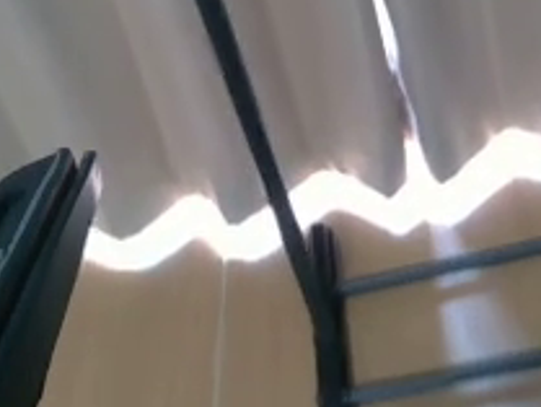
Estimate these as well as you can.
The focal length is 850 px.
<question>The point at (x=254, y=322) — depth in cm? Roughly is fine.</question>
<answer>About 112 cm</answer>
<question>From the camera's point of view, is the point at (x=296, y=351) or the point at (x=182, y=211) farther away?</question>
<answer>The point at (x=182, y=211)</answer>
<question>How far does the point at (x=418, y=195) lie from the point of view of this shot in cm? Roughly is fine.</question>
<answer>About 119 cm</answer>
